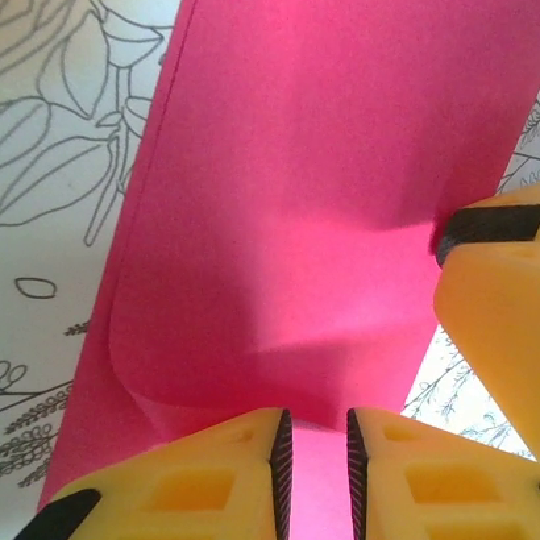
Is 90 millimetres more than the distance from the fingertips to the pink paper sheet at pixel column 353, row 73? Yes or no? Yes.
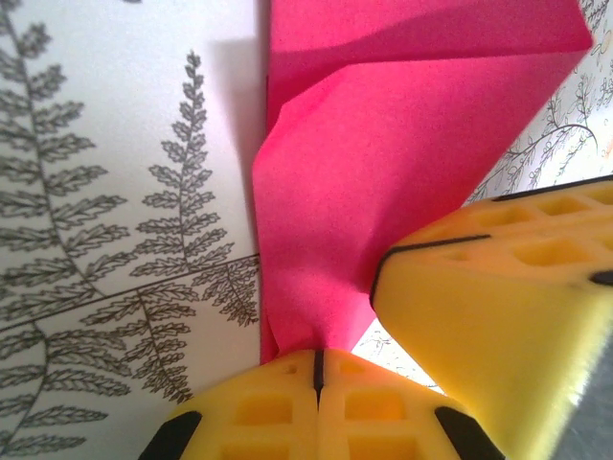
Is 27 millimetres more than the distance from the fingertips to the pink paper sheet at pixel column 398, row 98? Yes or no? No.
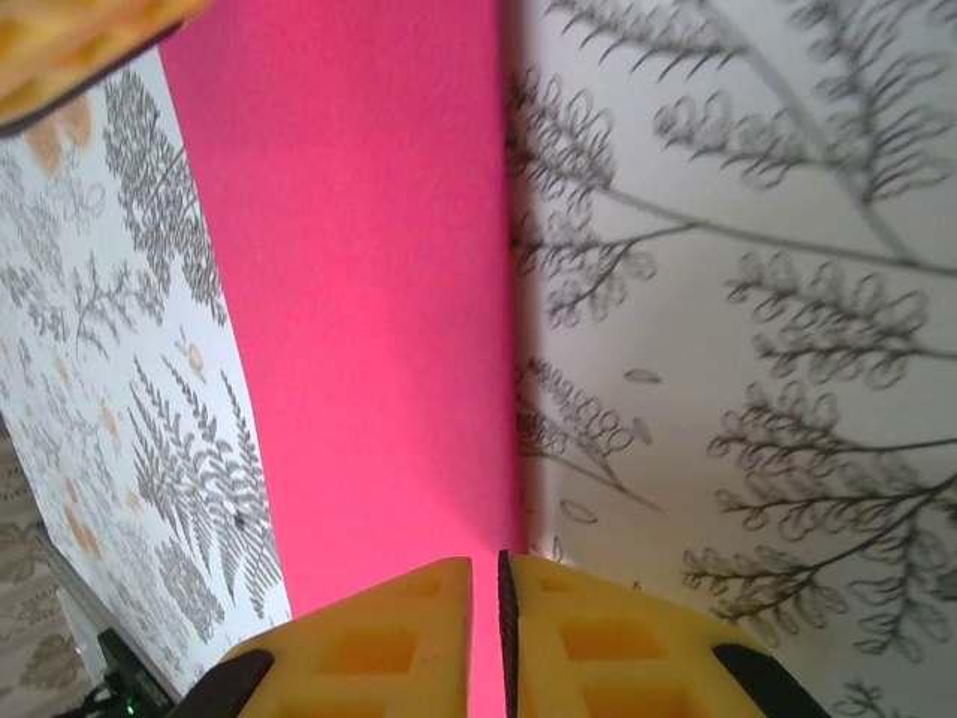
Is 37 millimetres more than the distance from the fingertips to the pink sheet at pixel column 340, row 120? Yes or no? No.
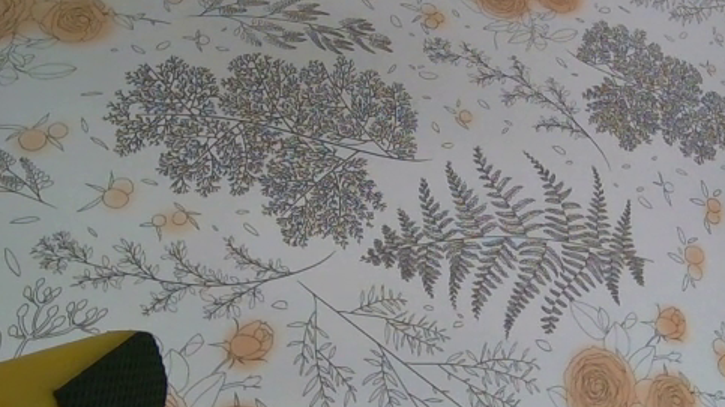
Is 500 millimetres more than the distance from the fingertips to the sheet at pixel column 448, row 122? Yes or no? Yes.
